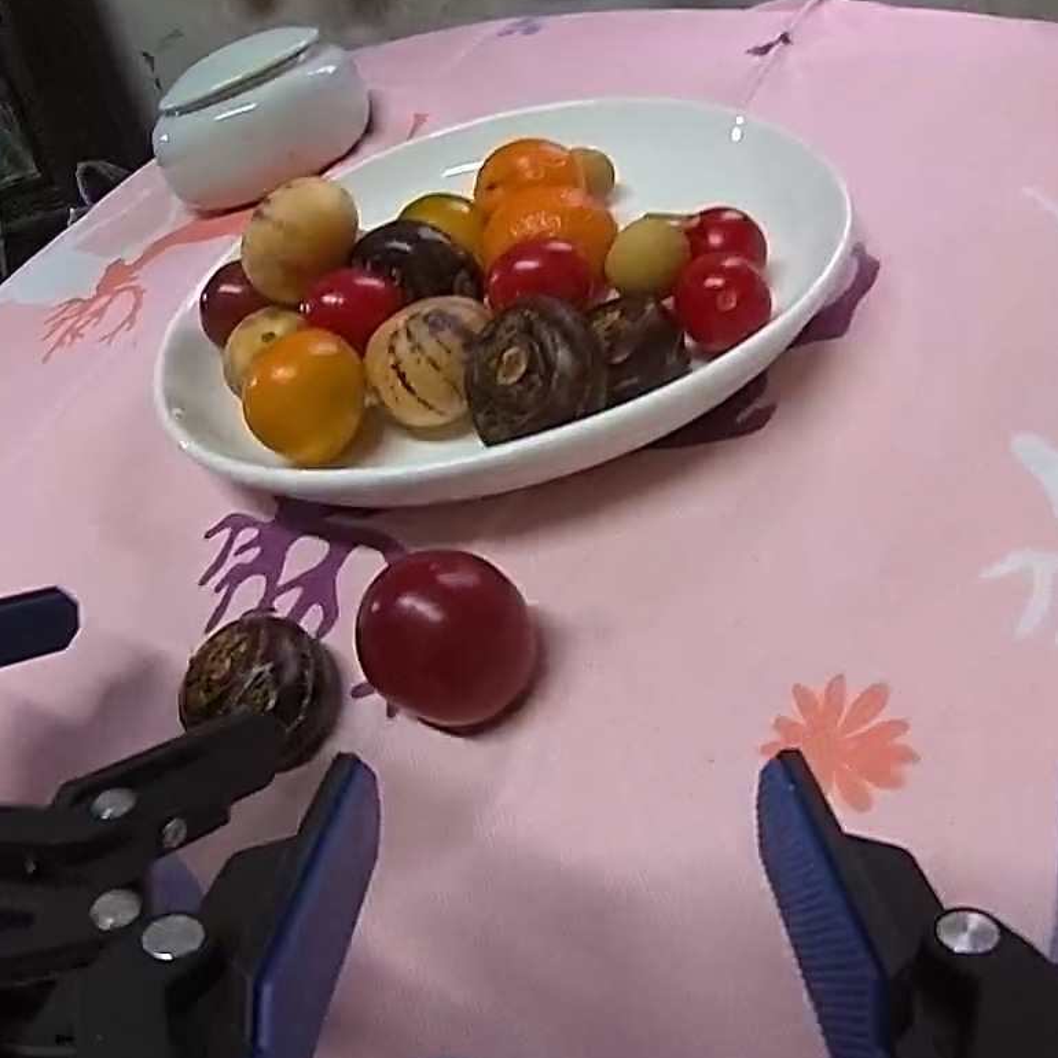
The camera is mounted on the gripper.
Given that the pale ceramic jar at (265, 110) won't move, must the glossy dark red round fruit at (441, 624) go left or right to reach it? left
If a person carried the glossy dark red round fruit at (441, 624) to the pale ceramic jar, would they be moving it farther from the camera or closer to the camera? farther
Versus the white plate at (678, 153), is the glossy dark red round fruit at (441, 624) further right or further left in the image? left
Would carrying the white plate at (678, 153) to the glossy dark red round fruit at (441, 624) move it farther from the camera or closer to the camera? closer
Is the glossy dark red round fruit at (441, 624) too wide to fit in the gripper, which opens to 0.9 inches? yes
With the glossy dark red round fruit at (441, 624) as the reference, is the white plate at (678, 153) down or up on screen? up
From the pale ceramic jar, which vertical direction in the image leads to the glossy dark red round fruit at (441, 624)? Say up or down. down
